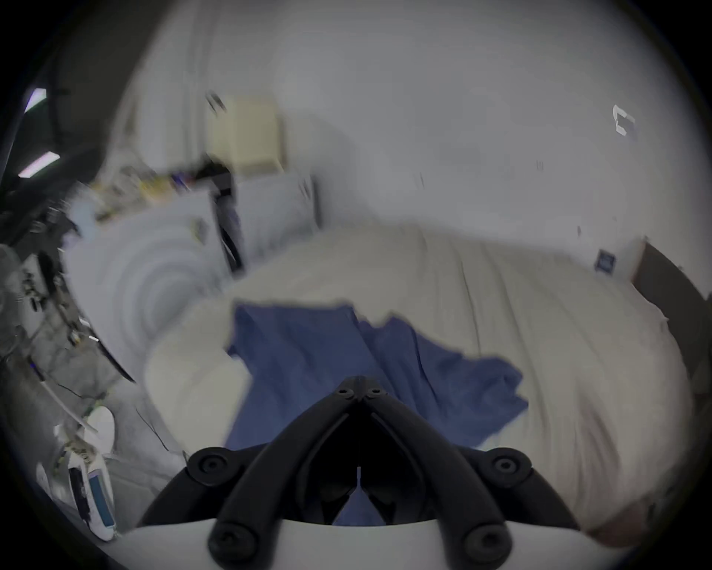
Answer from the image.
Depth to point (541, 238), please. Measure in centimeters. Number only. 84.0
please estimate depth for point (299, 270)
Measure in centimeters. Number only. 62.8
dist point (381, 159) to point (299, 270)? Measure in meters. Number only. 0.804
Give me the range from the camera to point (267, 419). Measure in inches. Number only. 10.5
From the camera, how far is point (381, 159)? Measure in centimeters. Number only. 101.0
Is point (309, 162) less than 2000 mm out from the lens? yes
